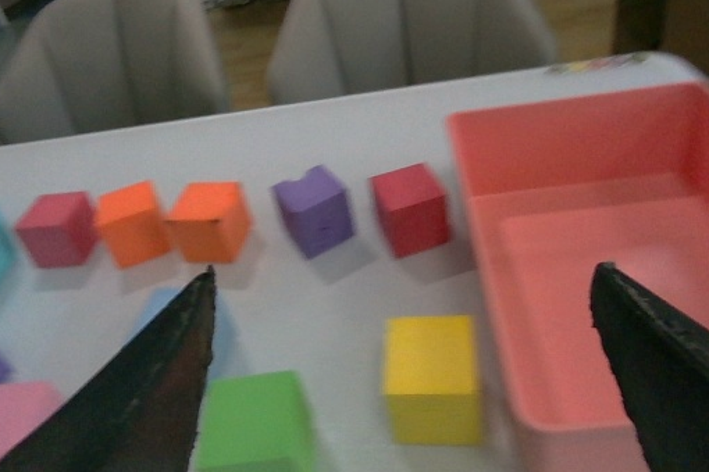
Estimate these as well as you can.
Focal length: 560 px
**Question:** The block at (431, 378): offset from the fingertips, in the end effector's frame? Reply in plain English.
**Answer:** The fingertips will meet the block at (431, 378) after a gripper-frame move of 5 cm to the right, 23 cm down and 16 cm forward.

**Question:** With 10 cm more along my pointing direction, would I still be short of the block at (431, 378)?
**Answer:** Yes.

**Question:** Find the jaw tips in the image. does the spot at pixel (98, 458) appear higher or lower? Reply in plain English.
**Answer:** The spot at pixel (98, 458) is lower in the image.

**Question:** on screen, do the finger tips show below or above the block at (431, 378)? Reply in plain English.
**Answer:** The finger tips appear above the block at (431, 378) in the photo.

